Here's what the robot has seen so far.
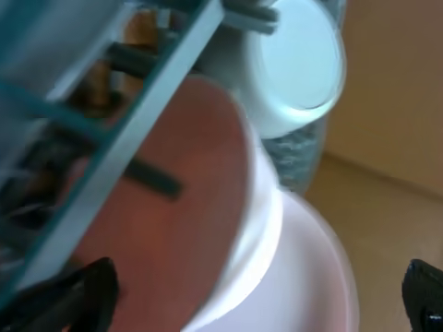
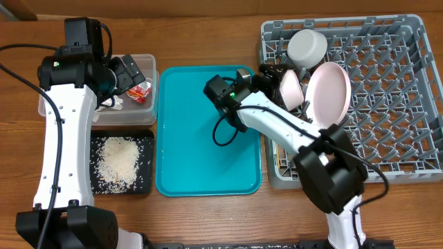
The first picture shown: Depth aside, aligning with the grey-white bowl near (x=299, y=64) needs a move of 2.8 cm to the right and 4.8 cm up.
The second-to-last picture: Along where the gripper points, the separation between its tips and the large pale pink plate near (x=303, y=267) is 10.0 cm.
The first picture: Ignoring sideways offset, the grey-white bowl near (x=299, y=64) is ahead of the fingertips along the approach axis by 15.1 cm.
